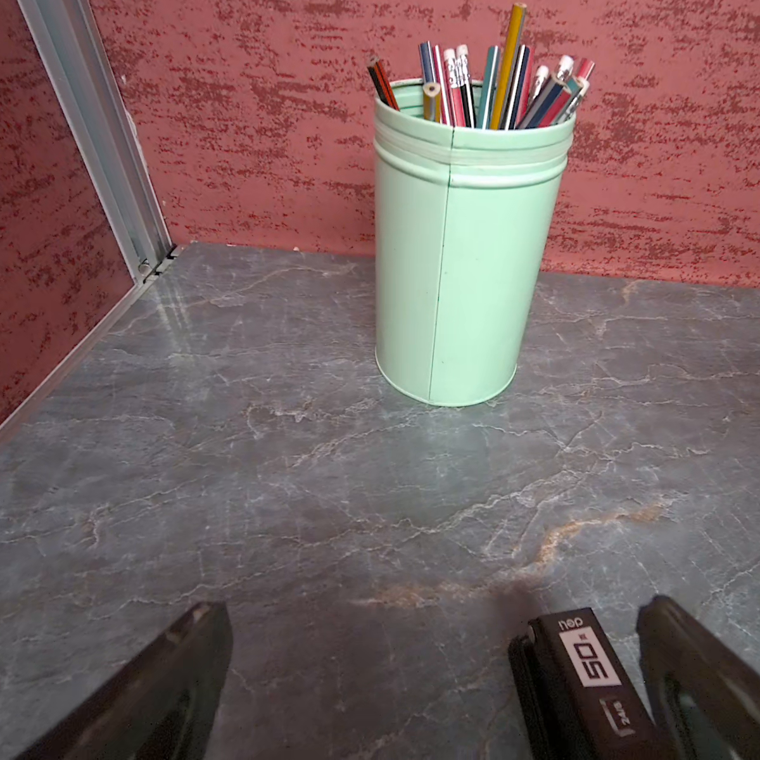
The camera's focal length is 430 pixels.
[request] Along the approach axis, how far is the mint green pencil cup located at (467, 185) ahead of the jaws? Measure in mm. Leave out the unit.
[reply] 147
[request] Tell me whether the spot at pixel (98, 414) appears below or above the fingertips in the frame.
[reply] above
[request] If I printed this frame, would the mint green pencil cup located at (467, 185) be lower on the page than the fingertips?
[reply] no
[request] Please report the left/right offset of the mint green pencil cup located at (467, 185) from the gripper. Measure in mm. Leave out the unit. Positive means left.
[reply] -16
